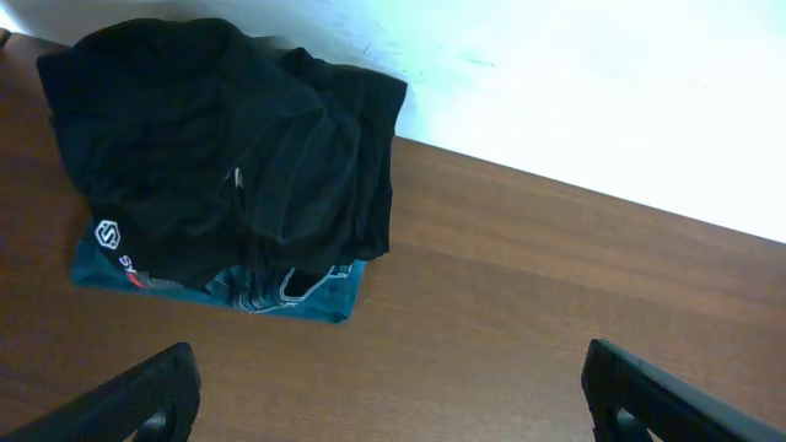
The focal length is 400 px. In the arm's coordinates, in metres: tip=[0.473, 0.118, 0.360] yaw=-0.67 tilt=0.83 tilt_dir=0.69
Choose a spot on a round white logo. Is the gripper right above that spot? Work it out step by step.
Round white logo: pixel (108, 233)
Going straight down, the gripper lands at: (316, 364)
Error right in the picture ≈ -0.176 m
Error up in the picture ≈ 0.094 m
Picture right, in the arm's axes = (cos(yaw), sin(yaw)) = (cos(-0.67), sin(-0.67)) = (0.784, -0.621)
Picture up, in the arm's axes = (-sin(yaw), cos(yaw)) = (0.621, 0.784)
Move = error right × picture right + error up × picture up = -0.176 × (0.784, -0.621) + 0.094 × (0.621, 0.784) = (-0.080, 0.183) m
New position = tip + move = (0.473, 0.118) + (-0.080, 0.183) = (0.393, 0.301) m
Distance to move = √((-0.080)² + 0.183²) = 0.200 m
Lined up (within 0.02 m)? 0.200 ≥ 0.02, so no
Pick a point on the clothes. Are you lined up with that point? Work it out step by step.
Clothes: pixel (209, 124)
Going straight down, the gripper lands at: (316, 364)
Error right in the picture ≈ -0.099 m
Error up in the picture ≈ 0.162 m
Picture right, in the arm's axes = (cos(yaw), sin(yaw)) = (cos(-0.67), sin(-0.67)) = (0.784, -0.621)
Picture up, in the arm's axes = (-sin(yaw), cos(yaw)) = (0.621, 0.784)
Move = error right × picture right + error up × picture up = -0.099 × (0.784, -0.621) + 0.162 × (0.621, 0.784) = (0.023, 0.188) m
New position = tip + move = (0.473, 0.118) + (0.023, 0.188) = (0.496, 0.306) m
Distance to move = √(0.023² + 0.188²) = 0.189 m
Lined up (within 0.02 m)? 0.189 ≥ 0.02, so no
